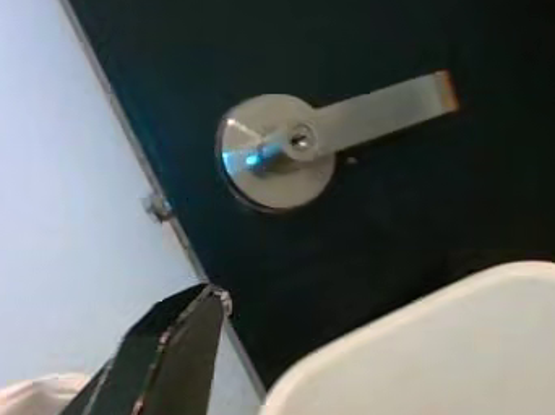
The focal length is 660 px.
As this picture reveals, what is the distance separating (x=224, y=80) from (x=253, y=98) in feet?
0.063

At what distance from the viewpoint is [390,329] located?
1.228ft

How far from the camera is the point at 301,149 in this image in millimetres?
374

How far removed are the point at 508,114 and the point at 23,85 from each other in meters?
0.300

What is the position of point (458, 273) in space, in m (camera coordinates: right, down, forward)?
(0.114, 0.041, 0.403)

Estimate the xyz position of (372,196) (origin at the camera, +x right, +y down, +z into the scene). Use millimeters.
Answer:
(58, -6, 398)

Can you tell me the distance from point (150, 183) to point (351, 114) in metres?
0.131

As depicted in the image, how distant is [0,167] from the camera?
0.430 m

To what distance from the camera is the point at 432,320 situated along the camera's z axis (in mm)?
371

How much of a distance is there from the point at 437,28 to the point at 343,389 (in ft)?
0.740

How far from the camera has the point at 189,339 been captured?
9.5cm

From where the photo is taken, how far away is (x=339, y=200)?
0.396 meters

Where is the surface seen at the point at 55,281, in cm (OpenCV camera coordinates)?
(-13.5, 4.6, 43.2)

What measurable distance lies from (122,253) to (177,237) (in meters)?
0.040

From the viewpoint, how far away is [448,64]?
40.3 centimetres

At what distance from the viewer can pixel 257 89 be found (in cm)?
39.3

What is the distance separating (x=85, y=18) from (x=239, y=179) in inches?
4.88

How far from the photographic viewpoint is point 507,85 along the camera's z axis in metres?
0.407
